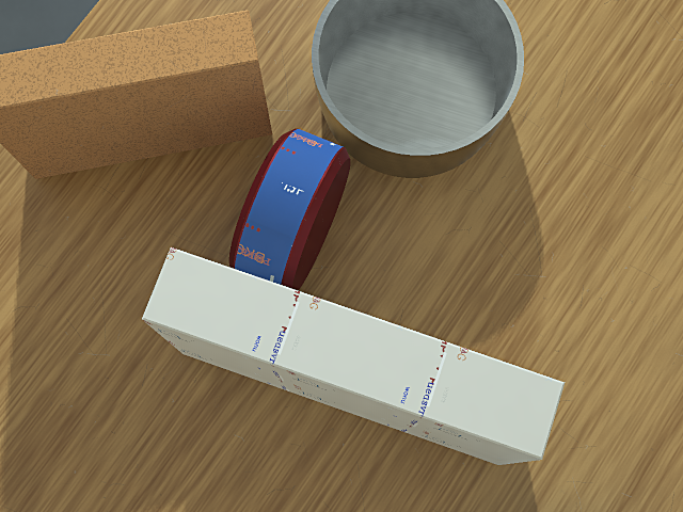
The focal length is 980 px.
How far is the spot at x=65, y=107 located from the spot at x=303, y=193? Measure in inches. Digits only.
4.9

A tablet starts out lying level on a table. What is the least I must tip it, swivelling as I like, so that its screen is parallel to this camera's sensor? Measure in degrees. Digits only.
13

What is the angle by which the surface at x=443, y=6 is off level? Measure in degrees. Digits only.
83

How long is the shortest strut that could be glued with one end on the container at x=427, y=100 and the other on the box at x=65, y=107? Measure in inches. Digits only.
1.1

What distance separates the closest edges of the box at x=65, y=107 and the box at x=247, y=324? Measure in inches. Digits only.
3.4

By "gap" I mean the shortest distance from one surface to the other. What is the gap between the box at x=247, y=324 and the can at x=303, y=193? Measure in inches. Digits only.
0.3

